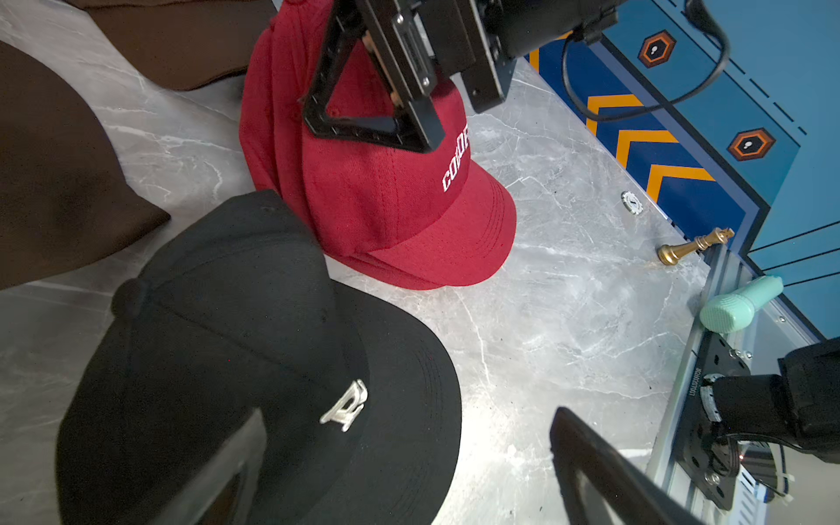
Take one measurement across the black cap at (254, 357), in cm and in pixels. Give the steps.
Real size ≈ 21.2 cm
Opposite edges: (92, 358), (448, 356)
Apparent size = √((448 − 92)² + (358 − 356)²) = 356 px
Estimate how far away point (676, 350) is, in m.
0.377
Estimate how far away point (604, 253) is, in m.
0.400
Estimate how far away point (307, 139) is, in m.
0.183
